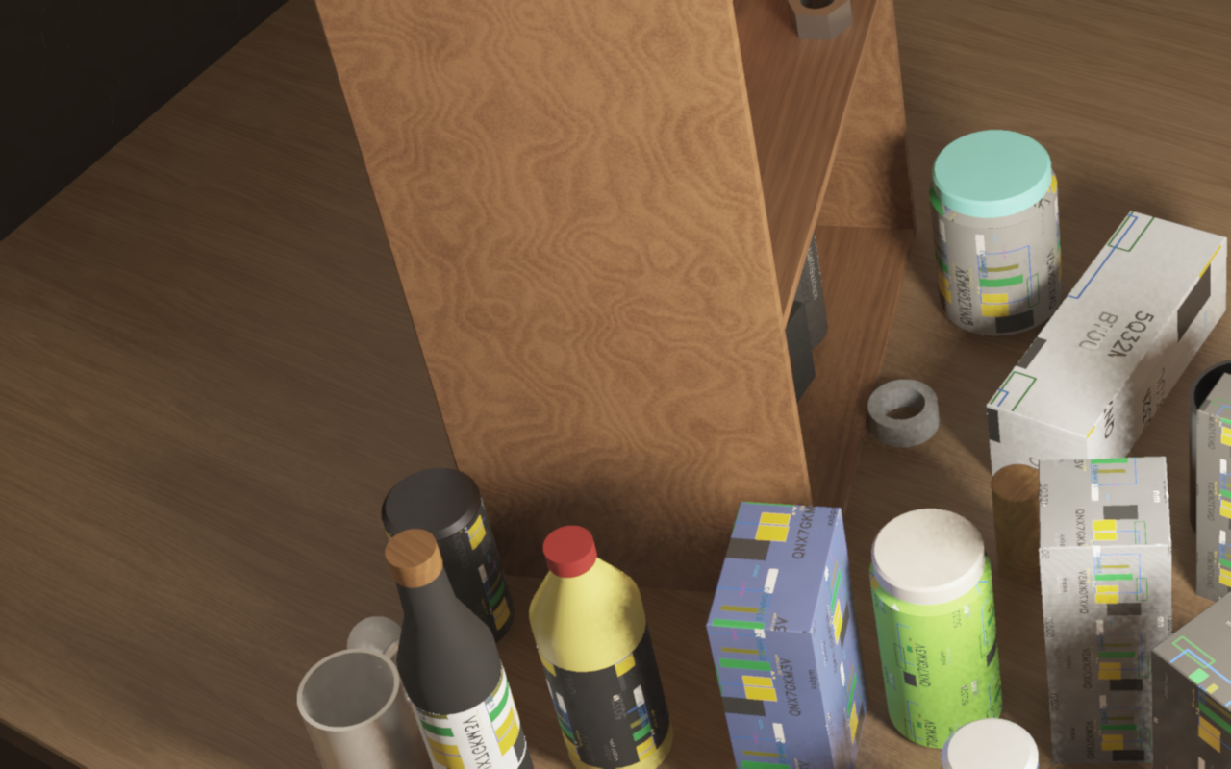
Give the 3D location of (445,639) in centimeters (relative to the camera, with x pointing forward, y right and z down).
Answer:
(139.9, -9.9, 14.9)

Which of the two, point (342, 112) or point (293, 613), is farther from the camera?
point (342, 112)

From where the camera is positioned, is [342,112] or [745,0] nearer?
[745,0]

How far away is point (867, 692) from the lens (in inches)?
60.35

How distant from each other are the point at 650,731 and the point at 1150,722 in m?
0.305

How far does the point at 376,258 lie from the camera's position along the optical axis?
6.335ft

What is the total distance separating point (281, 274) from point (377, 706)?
49.5cm

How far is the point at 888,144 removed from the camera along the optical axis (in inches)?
70.13

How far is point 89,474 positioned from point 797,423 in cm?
60.3

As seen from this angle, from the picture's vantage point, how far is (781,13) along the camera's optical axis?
1.653 metres

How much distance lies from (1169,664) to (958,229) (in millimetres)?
503

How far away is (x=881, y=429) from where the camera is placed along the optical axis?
5.511 feet

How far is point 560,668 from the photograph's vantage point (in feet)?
4.737

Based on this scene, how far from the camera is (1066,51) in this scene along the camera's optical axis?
77.77 inches

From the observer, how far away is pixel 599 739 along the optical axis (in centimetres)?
148.4

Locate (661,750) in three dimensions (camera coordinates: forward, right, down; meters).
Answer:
(1.514, 0.029, 0.232)

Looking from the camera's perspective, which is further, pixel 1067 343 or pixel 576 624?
pixel 1067 343
